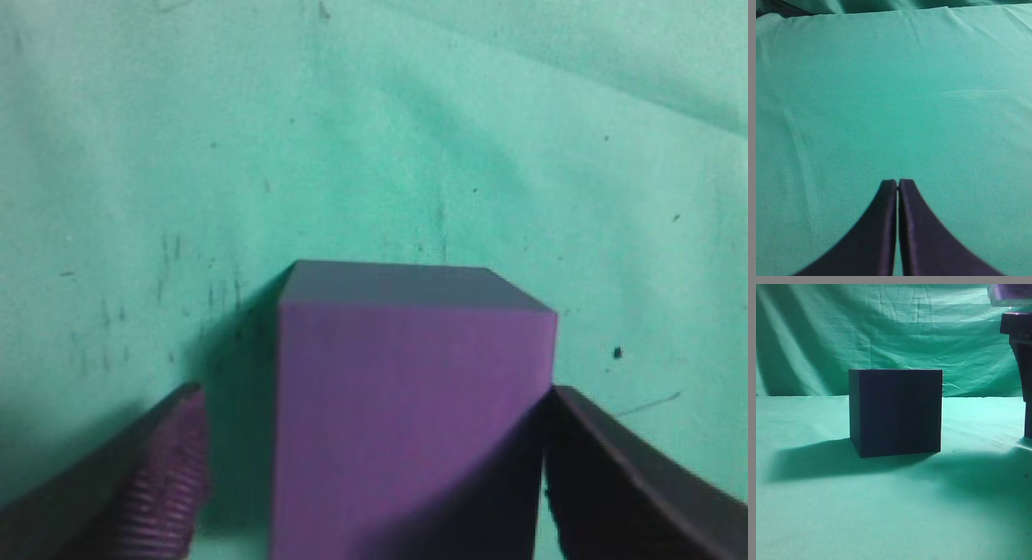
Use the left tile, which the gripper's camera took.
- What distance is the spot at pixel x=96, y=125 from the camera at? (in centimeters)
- The camera is 15.5 cm from the spot at pixel x=96, y=125.
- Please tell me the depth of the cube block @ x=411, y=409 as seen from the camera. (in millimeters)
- About 117 mm.
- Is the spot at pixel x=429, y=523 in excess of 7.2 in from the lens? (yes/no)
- No.
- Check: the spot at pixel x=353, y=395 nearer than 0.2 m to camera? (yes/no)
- Yes.
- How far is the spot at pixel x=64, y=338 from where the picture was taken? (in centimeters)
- Close to 16.2 cm.
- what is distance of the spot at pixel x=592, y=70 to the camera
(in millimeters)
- 162 mm.
